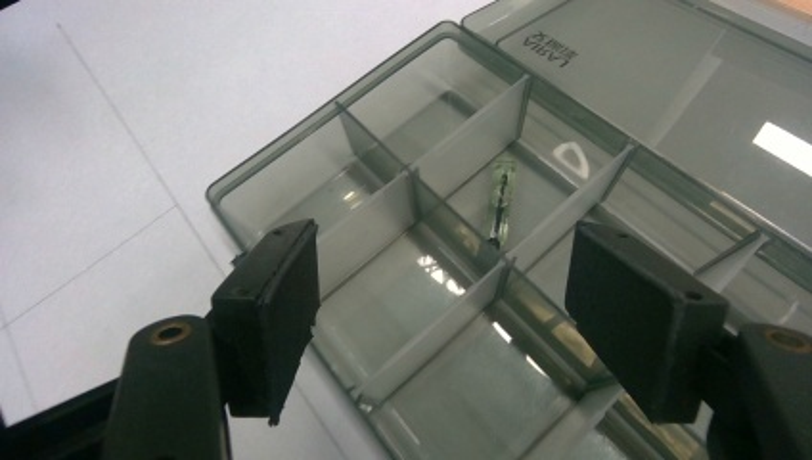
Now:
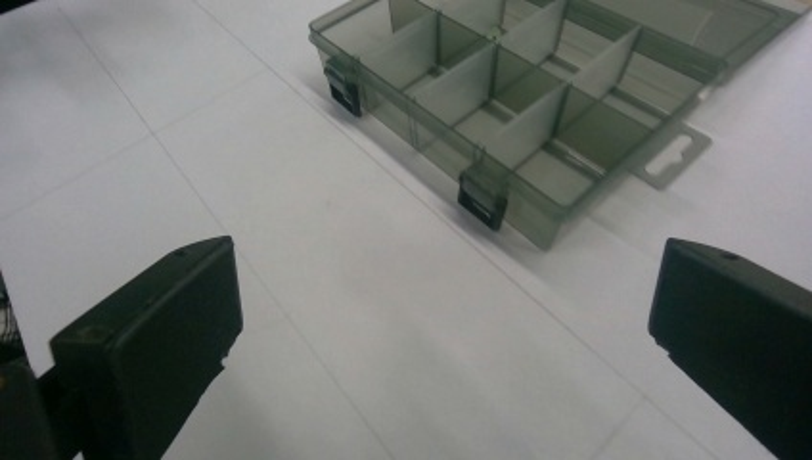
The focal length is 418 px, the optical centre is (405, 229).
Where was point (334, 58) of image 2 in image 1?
[242, 258]
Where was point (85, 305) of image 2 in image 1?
out of view
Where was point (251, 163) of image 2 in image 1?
hidden
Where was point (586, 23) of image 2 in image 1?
[659, 187]
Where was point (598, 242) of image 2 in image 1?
out of view
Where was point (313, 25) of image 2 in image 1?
[210, 191]
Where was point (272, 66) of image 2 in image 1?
[182, 201]
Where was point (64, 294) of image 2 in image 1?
out of view
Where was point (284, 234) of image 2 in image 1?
out of view
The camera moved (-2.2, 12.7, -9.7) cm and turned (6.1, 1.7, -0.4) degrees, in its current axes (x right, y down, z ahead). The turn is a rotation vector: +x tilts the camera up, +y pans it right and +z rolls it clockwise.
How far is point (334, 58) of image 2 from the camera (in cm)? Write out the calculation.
Match in image 1: (242, 258)
Lens distortion: small
With the camera's turn undone = (242, 258) rotated by (-6.1, -1.7, 0.4) degrees = (225, 303)
Disparity in y = 303 - 58 = 245 px
Pixels from centre = 303 - 229 = 74 px
Depth = (focal length × move down - pixels from centre × move ahead) / disparity = (418 × 12.7 - 74 × (-9.7)) / 245 = (5308.6 - (-717.8)) / 245 = 6026.4 / 245 = 24.6 cm
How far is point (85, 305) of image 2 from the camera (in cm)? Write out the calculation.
Match in image 1: out of view, so can't triangulate
Depth by eye ≈ 21.3 cm
